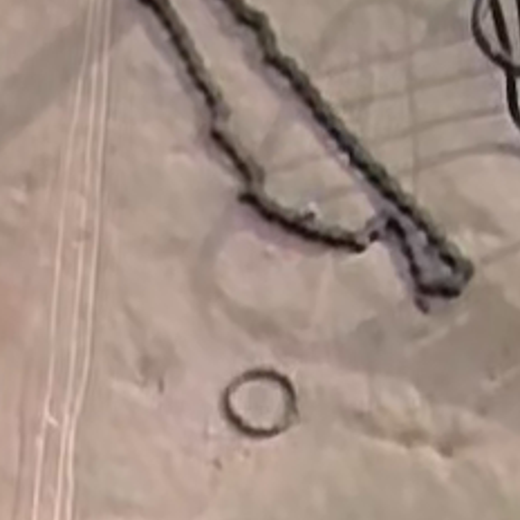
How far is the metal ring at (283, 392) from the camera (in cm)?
75.2
